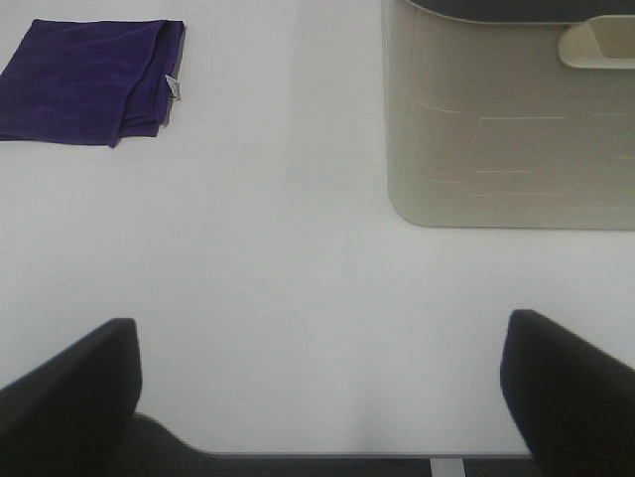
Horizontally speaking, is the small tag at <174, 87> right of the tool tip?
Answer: no
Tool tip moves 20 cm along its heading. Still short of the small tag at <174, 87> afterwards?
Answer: yes
